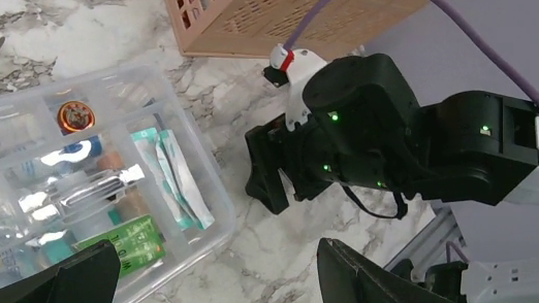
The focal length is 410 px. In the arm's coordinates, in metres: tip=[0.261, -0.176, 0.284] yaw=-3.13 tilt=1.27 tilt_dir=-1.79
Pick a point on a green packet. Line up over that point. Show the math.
Green packet: pixel (136, 242)
Going straight down, the gripper lands at: (45, 295)
Gap right in the picture ≈ 0.029 m
Gap up in the picture ≈ 0.030 m
Picture right, in the arm's axes = (cos(yaw), sin(yaw)) = (cos(-3.13), sin(-3.13)) = (-1.000, -0.012)
Picture up, in the arm's axes = (-sin(yaw), cos(yaw)) = (0.012, -1.000)
Move = gap right × picture right + gap up × picture up = 0.029 × (-1.000, -0.012) + 0.030 × (0.012, -1.000) = (-0.029, -0.030) m
Target = tip + move = (0.261, -0.176) + (-0.029, -0.030) = (0.232, -0.206) m
Distance to move = √((-0.029)² + (-0.030)²) = 0.042 m
Lined up before the move (within 0.02 m)? 0.042 ≥ 0.02, so no
